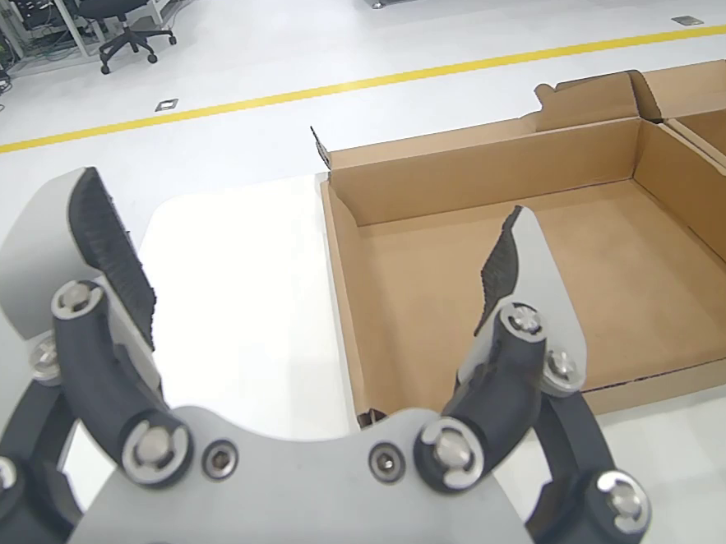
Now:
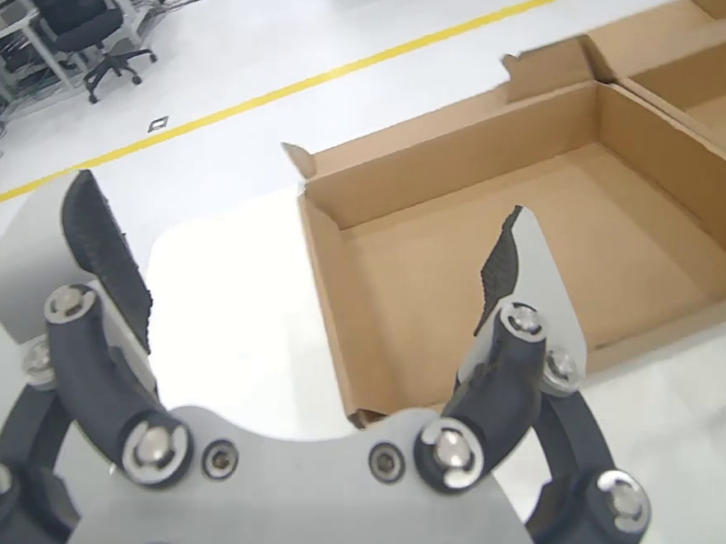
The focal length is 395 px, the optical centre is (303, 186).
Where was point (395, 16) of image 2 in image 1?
[419, 42]
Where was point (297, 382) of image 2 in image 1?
[292, 375]
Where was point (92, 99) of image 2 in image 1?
[104, 70]
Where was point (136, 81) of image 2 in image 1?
[152, 60]
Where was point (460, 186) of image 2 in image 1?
[486, 202]
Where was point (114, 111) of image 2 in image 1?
[125, 85]
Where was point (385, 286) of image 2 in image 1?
[399, 289]
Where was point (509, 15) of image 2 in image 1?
[531, 59]
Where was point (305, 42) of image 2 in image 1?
[326, 51]
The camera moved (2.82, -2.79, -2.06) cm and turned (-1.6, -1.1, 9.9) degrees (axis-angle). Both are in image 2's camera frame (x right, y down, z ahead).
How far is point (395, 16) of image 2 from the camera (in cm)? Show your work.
Same point in image 1: (419, 42)
Lens distortion: small
With the camera's turn undone = (419, 42) rotated by (1.6, 1.1, -9.9) degrees = (401, 10)
Shift in x = 401 - 395 = 6 px, too small to triangulate
Estimated depth ≈ 236.8 cm
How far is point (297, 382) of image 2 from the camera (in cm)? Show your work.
Same point in image 1: (292, 375)
Lens distortion: small
With the camera's turn undone = (292, 375) rotated by (1.6, 1.1, -9.9) degrees = (331, 360)
Shift in x = 331 - 297 = 34 px
Pixels from centre = 331 - 303 = 28 px
Depth = (focal length * move right - pixels from centre * move ahead) / shift = (395 * 2.82 - 28 * (-2.06)) / 34 = (1113.9 - (-57.68)) / 34 = 1171.58 / 34 = 34.5 cm
